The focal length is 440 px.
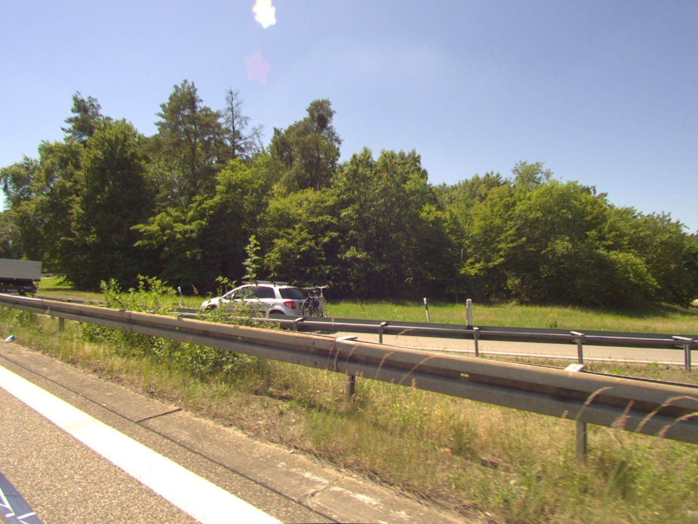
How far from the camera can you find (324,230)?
3671 cm

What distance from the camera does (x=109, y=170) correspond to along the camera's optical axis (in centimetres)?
3610

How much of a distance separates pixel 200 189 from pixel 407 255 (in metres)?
21.5

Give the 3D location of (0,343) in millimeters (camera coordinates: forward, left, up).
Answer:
(8213, 6733, -1521)

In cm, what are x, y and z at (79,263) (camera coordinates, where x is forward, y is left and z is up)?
(4001, 2524, -13)

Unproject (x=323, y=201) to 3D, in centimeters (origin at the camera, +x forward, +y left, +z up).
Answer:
(3558, 212, 480)

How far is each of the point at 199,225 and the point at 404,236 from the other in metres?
16.8

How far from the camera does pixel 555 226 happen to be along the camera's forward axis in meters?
35.4

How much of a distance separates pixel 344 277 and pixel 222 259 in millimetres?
10381

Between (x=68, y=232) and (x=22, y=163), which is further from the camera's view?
(x=22, y=163)

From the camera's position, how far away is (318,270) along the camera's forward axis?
3245cm

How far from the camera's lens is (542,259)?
4099cm

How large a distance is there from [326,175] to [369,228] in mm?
10674

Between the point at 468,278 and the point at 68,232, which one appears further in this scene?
the point at 68,232

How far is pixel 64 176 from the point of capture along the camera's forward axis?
38.5m

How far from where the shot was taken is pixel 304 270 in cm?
3389

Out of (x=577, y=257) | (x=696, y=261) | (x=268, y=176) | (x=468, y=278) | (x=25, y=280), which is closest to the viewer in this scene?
(x=25, y=280)

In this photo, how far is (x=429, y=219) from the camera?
34.4 metres

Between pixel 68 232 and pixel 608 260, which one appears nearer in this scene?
pixel 608 260

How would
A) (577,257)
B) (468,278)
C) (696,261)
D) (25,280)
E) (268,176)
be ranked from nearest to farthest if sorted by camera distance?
(25,280), (468,278), (577,257), (268,176), (696,261)

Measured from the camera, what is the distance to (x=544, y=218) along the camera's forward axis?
115 feet

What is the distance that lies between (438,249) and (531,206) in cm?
800

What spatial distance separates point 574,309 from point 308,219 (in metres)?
21.6
